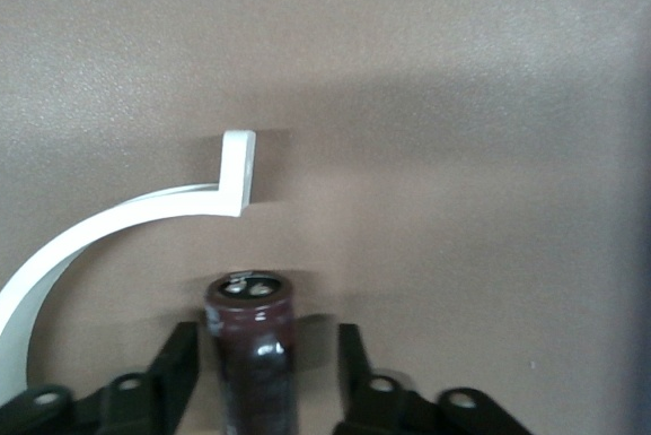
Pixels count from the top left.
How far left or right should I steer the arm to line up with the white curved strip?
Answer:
Left by 5 centimeters
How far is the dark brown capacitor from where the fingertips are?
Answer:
3 centimeters
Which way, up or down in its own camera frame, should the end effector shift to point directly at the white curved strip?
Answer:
Up
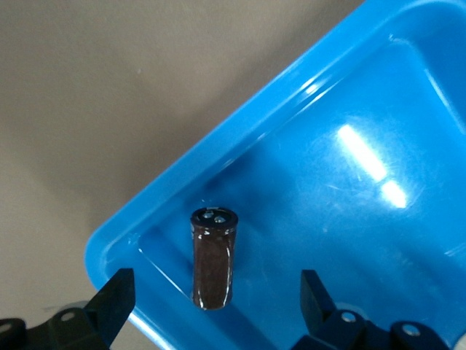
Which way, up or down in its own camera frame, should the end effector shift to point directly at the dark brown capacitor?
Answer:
Up
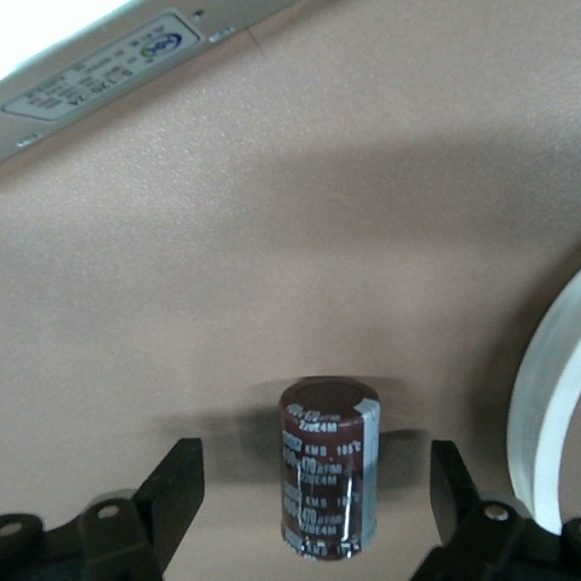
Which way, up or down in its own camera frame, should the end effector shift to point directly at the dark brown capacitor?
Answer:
Up
